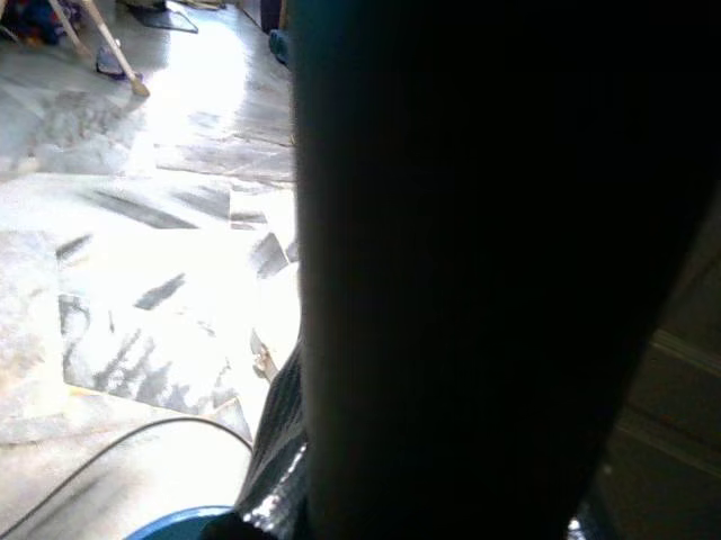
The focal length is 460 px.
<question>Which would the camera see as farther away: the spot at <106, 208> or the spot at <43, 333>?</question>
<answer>The spot at <106, 208>.</answer>
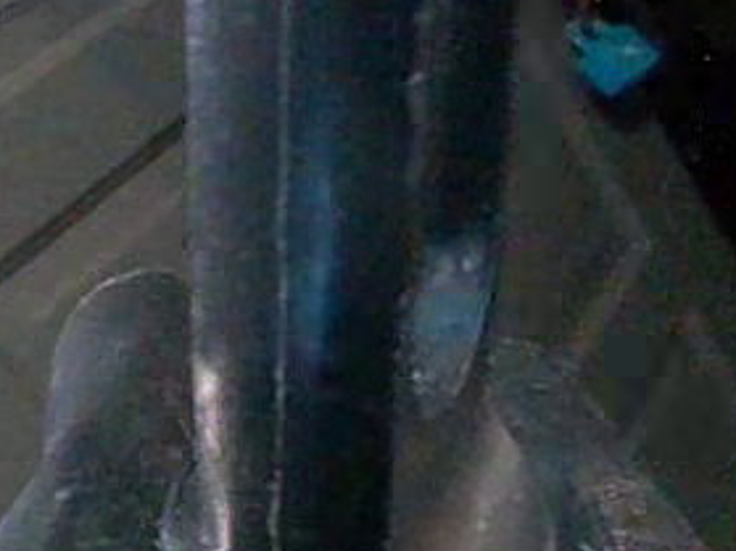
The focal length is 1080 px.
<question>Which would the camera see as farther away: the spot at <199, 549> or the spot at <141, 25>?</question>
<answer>The spot at <141, 25>.</answer>
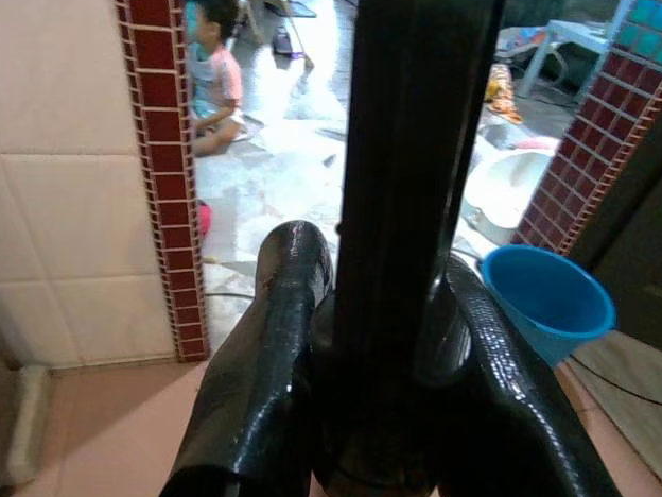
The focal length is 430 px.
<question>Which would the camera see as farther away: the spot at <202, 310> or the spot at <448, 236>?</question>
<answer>The spot at <202, 310>.</answer>
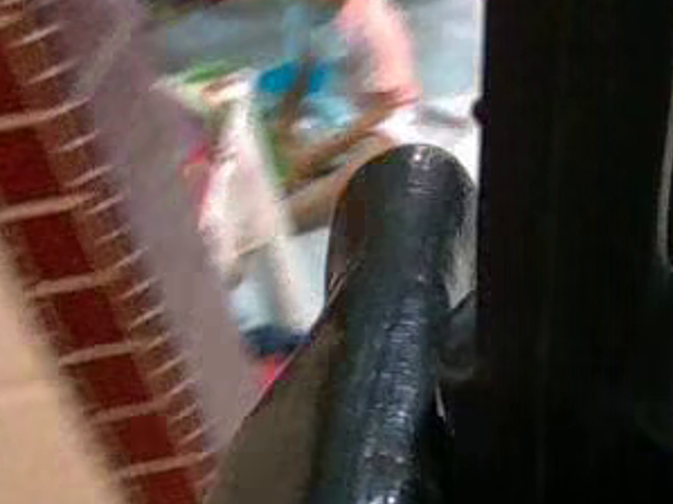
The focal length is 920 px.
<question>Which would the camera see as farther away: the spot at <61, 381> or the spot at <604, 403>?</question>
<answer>The spot at <61, 381>.</answer>
